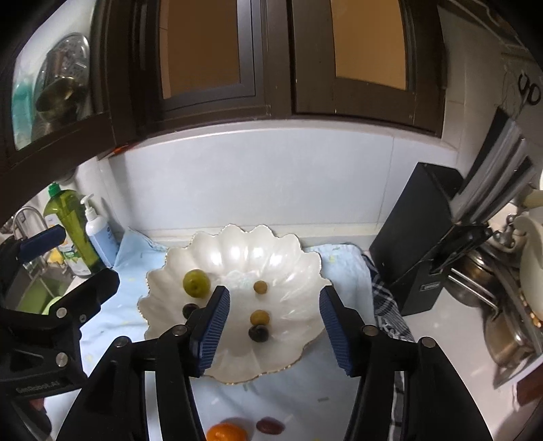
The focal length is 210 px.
Of the spot at pixel [348, 289] and the spot at pixel [243, 411], the one in front from the camera's view is the spot at pixel [243, 411].
From where the picture was taken, the spot at pixel [192, 362] is about 6 cm away.
Seen from the camera, the spot at pixel [337, 144] lies at a depth of 31 cm.
In this image, the depth of the spot at pixel [230, 209] is roughly 39 cm.
From the lens, the spot at pixel [425, 369] is about 5 cm away.
Measured from the camera, the spot at pixel [304, 384] is 22 cm away.
